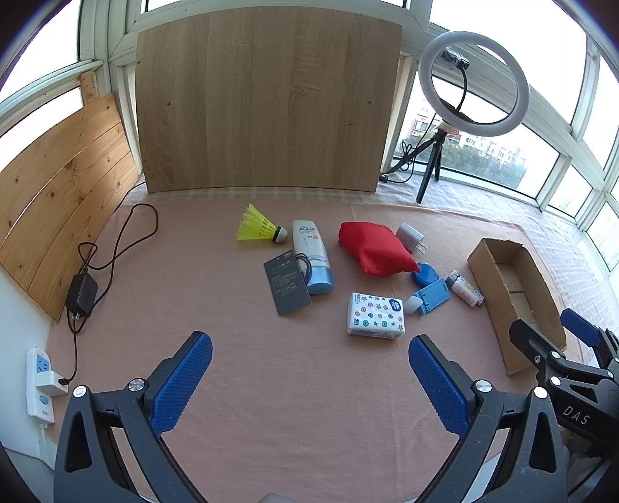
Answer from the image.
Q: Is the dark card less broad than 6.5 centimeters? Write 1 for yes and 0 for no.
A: 1
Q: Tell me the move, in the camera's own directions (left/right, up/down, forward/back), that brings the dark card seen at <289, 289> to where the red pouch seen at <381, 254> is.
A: Right: 13.1 centimeters; up: 4.9 centimeters; forward: 0.7 centimeters.
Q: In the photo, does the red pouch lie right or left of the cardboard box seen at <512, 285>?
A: Left.
